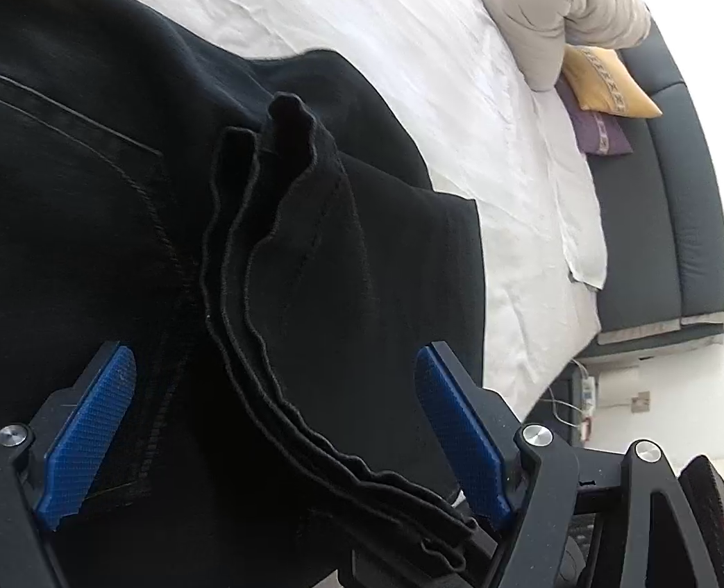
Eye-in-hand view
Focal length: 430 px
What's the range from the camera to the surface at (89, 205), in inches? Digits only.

4.5

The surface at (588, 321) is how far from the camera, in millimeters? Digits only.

1345

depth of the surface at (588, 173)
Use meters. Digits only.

1.298

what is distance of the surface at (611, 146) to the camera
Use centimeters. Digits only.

136.0

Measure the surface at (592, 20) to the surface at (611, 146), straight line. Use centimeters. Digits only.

56.5

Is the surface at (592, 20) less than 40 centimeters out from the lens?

No.

